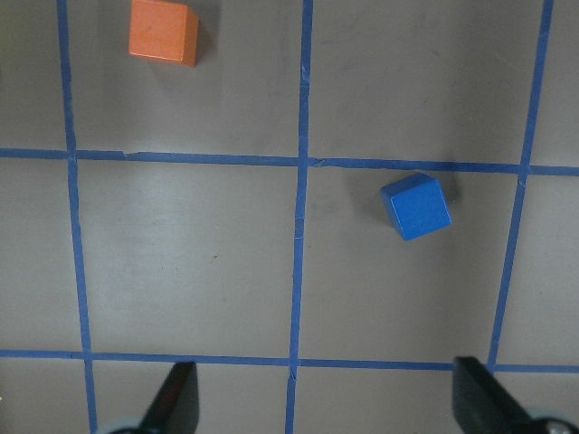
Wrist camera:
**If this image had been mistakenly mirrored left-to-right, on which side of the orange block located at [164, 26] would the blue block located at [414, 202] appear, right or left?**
left

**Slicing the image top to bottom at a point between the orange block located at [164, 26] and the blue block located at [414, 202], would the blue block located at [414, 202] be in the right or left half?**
right

